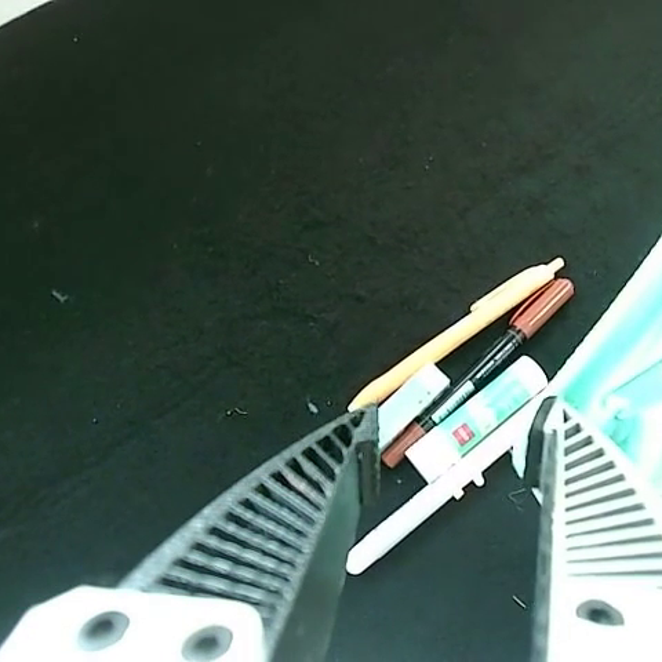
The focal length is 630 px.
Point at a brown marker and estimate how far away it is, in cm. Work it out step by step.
Position in the image: (544, 302)
Endpoints: (385, 462), (567, 280)
Size in pixels = √((567 - 385)² + (462 - 280)²) = 257 px
Actual size ≈ 12.9 cm
Distance from the camera = focal length · actual size / size in pixels = 630 · 12.9 / 257 = 31.6 cm
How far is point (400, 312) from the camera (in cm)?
31.8
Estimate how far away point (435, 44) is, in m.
0.350
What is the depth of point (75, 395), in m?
0.305
